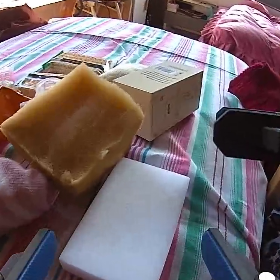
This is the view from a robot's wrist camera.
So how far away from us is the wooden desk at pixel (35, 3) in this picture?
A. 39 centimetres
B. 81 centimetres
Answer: B
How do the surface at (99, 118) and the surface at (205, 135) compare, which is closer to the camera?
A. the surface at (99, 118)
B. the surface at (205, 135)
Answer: A
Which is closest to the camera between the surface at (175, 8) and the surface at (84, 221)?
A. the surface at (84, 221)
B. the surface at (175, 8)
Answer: A
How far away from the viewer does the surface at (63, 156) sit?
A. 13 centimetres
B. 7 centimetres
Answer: A
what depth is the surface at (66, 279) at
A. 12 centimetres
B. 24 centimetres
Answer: A
